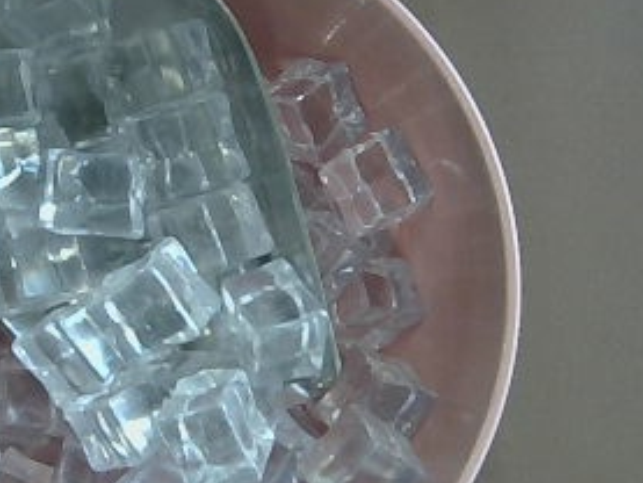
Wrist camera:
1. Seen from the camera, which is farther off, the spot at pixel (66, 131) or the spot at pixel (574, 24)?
The spot at pixel (574, 24)
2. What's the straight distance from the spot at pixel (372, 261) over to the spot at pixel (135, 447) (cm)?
9.0 centimeters
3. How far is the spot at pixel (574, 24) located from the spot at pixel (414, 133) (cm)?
9.7 centimeters
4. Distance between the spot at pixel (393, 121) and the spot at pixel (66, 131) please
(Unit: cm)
9.2 centimeters
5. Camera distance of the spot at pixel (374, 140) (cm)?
30.8 centimeters
